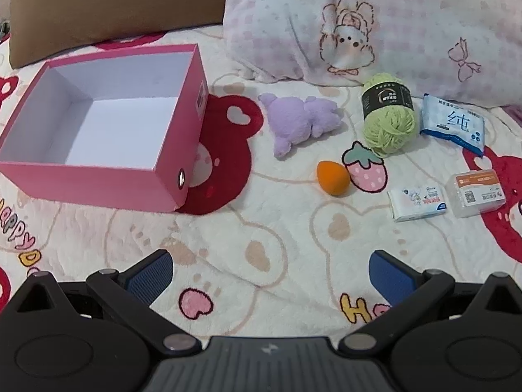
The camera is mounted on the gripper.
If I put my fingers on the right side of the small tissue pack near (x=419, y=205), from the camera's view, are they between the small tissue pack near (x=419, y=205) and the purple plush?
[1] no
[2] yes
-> [1]
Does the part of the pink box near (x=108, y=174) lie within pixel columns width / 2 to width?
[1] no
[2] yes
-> [1]
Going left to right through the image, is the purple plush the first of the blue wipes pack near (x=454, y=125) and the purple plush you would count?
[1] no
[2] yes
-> [2]
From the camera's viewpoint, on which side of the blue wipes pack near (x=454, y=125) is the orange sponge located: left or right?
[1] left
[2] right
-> [1]
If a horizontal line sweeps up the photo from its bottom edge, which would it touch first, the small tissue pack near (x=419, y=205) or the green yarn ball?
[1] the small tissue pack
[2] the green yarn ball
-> [1]
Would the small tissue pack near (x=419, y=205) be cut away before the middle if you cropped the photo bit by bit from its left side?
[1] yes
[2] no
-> [2]
